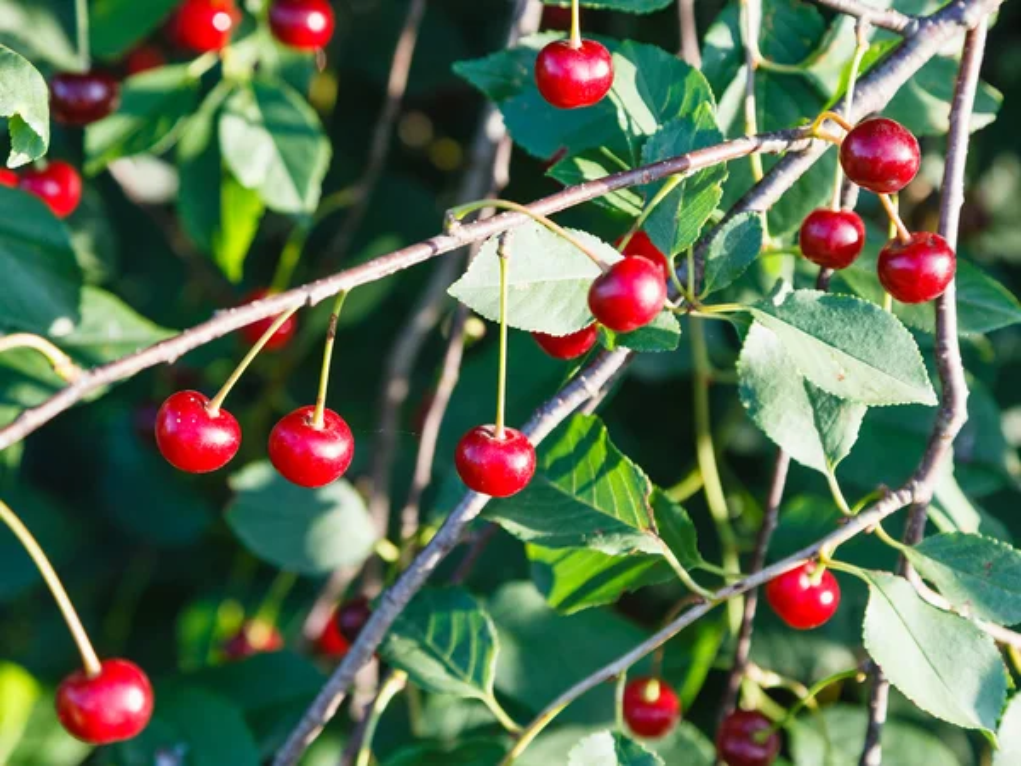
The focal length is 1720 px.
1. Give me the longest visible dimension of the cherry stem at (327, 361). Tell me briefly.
Around 2.6 centimetres, longest side.
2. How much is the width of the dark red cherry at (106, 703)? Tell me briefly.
2.0 centimetres, roughly.
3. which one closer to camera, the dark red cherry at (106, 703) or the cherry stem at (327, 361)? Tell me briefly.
The cherry stem, I think.
